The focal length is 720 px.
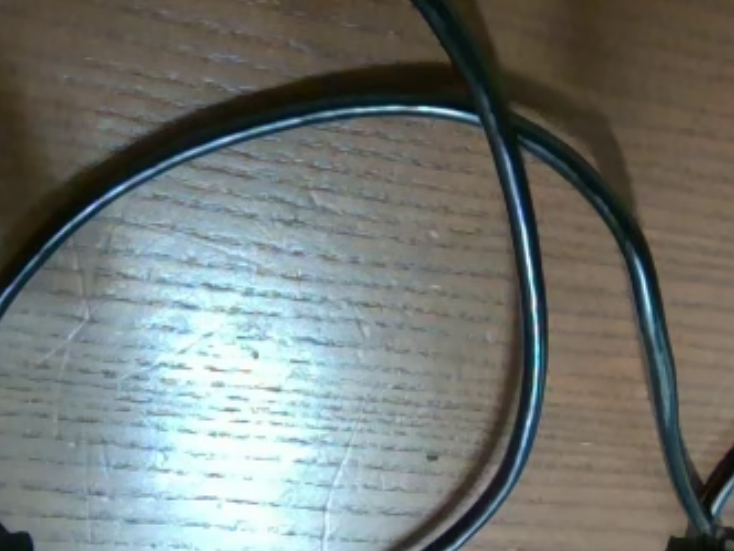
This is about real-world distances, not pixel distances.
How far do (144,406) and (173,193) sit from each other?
0.044 m

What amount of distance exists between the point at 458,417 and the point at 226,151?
74 millimetres

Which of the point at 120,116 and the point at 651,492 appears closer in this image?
the point at 120,116

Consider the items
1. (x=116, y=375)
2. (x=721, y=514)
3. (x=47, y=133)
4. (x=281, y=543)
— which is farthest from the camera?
(x=721, y=514)

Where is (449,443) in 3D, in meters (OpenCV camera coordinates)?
(0.018, 0.037, 0.155)

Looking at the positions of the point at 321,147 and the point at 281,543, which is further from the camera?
the point at 281,543

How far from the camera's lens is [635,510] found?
176 mm

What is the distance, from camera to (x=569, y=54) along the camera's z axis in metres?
0.123

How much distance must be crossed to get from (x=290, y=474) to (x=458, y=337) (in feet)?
0.152

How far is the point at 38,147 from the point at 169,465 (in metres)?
0.068

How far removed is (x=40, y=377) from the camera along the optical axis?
0.426 ft

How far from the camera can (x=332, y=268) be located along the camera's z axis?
0.432 ft

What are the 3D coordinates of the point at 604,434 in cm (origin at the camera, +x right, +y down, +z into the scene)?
(5.4, 3.6, 16.3)

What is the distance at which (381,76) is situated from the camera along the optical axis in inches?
4.65

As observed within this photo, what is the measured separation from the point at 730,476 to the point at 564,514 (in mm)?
42

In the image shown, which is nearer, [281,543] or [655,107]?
[655,107]

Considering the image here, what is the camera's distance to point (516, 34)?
0.120 meters

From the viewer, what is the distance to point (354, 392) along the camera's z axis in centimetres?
14.5

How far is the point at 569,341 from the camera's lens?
14.9 centimetres

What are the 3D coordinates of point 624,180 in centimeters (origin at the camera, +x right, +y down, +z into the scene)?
(4.8, -1.7, 13.5)

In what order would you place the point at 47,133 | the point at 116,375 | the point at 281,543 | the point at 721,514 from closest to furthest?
1. the point at 47,133
2. the point at 116,375
3. the point at 281,543
4. the point at 721,514

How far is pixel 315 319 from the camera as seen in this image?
13.5 cm
